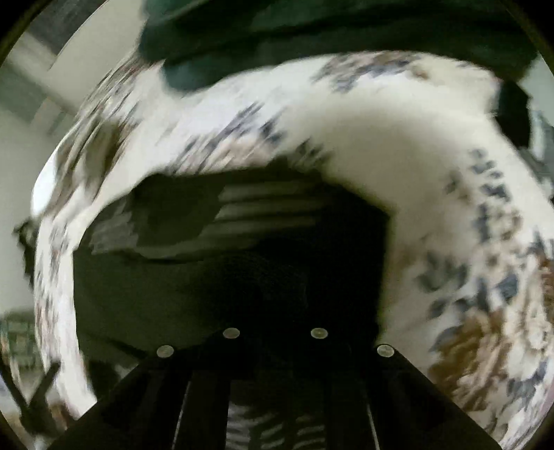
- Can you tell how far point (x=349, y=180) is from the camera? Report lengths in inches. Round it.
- Estimated at 9 in.
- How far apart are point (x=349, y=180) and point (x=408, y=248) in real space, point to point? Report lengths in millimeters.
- Somewhere around 96 mm.
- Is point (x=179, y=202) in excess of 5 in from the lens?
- yep
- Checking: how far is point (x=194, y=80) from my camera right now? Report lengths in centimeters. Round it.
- Roughly 33 cm from the viewpoint.
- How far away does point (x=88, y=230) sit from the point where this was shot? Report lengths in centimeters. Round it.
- That's 34 cm.
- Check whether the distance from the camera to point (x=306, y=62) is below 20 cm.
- nope
